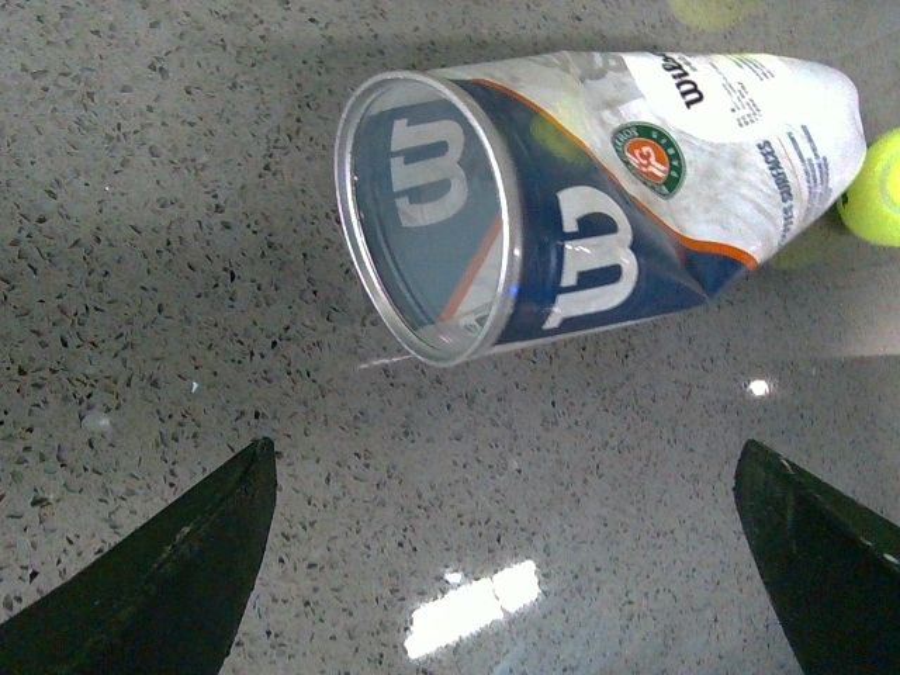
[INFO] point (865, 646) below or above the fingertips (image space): below
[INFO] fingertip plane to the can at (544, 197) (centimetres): 4.8
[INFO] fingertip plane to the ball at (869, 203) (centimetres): 23.4
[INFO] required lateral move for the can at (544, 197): right
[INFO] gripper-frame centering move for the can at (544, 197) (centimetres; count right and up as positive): 1.2, 3.5
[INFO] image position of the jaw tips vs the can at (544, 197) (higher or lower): lower
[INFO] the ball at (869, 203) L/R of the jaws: right
